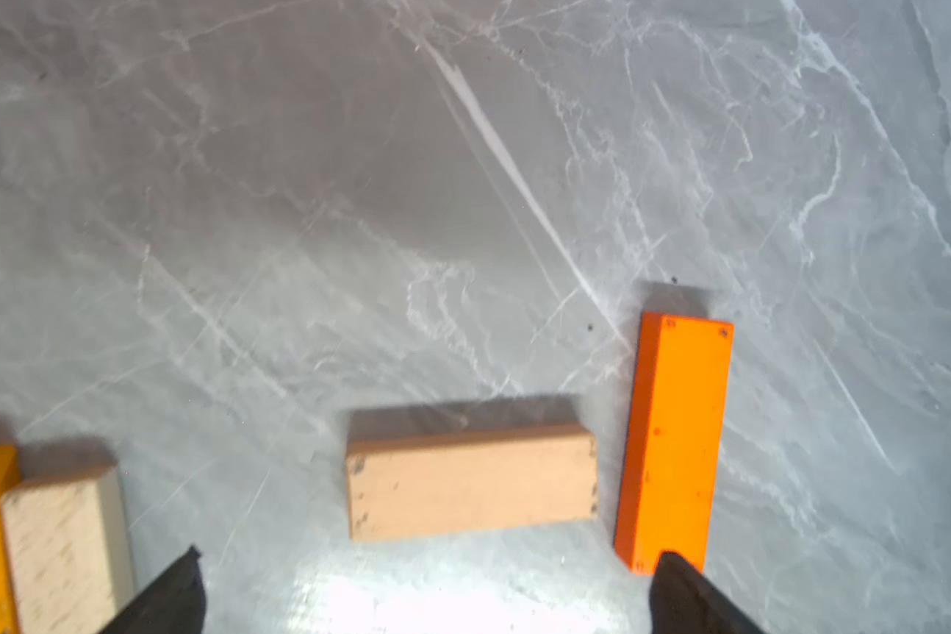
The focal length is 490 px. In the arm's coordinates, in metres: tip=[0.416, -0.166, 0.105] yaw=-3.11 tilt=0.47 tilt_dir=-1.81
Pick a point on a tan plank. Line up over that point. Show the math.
Tan plank: at (435, 485)
Where the gripper would land: (402, 455)
Offset right in the image ≈ 0.012 m
Offset up in the image ≈ -0.010 m
Image right, in the arm's axes = (cos(yaw), sin(yaw)) = (cos(-3.11), sin(-3.11)) = (-1.000, -0.032)
Image up, in the arm's axes = (-sin(yaw), cos(yaw)) = (0.032, -1.000)
Move = offset right × image right + offset up × image up = 0.012 × (-1.000, -0.032) + (-0.010) × (0.032, -1.000) = (-0.012, 0.010) m
Target = tip + move = (0.416, -0.166) + (-0.012, 0.010) = (0.404, -0.156) m
Distance to move = √((-0.012)² + 0.010²) = 0.016 m
Lined up before moving (within 0.02 m)? 0.016 < 0.02, so yes
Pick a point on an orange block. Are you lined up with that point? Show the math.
Orange block: at (685, 347)
Where the gripper would land: (402, 455)
Offset right in the image ≈ 0.103 m
Offset up in the image ≈ 0.033 m
Image right, in the arm's axes = (cos(yaw), sin(yaw)) = (cos(-3.11), sin(-3.11)) = (-1.000, -0.032)
Image up, in the arm's axes = (-sin(yaw), cos(yaw)) = (0.032, -1.000)
Move = offset right × image right + offset up × image up = 0.103 × (-1.000, -0.032) + 0.033 × (0.032, -1.000) = (-0.102, -0.036) m
Target = tip + move = (0.416, -0.166) + (-0.102, -0.036) = (0.314, -0.202) m
Distance to move = √((-0.102)² + (-0.036)²) = 0.108 m
Lined up (within 0.02 m)? 0.108 ≥ 0.02, so no
